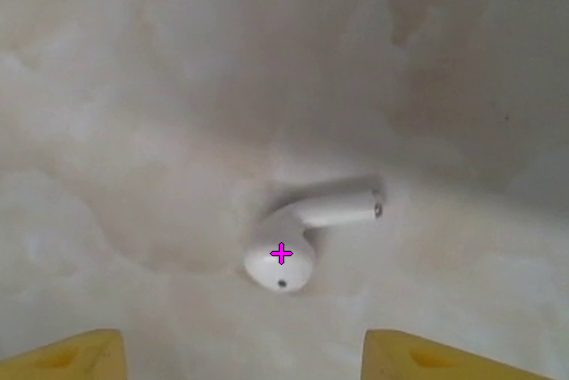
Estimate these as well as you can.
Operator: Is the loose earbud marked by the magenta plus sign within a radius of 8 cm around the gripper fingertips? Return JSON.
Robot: {"result": true}
